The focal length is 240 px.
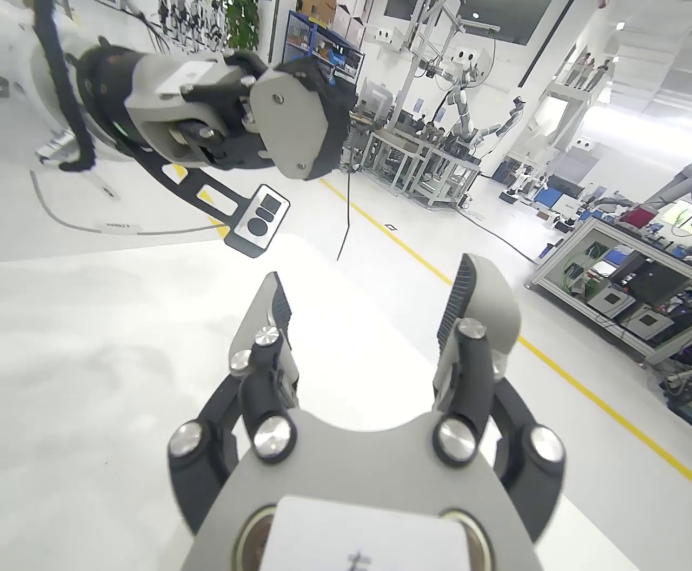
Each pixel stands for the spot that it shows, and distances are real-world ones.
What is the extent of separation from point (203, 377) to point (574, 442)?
179.3 cm

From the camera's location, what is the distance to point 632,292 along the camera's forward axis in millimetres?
2271

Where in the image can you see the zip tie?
(348, 216)

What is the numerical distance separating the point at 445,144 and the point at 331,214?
238.2cm

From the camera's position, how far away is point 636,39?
12.540 feet

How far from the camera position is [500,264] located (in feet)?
9.852

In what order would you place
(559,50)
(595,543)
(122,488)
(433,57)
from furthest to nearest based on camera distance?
(559,50) → (433,57) → (595,543) → (122,488)

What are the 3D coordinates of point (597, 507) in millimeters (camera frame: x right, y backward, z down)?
(1001, -1036, 1044)

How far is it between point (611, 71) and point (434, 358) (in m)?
6.602

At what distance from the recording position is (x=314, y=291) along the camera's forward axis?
1.633 ft

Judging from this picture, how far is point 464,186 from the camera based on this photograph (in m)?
4.122

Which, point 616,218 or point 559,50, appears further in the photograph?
point 559,50

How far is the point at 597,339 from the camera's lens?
90.37 inches

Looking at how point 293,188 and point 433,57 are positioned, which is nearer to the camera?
point 293,188

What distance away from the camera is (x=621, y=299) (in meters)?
2.263

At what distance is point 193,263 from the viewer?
437 mm

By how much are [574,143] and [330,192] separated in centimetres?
572.9

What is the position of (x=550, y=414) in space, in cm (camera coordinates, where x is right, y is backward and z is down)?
(103.3, -135.5, 82.8)
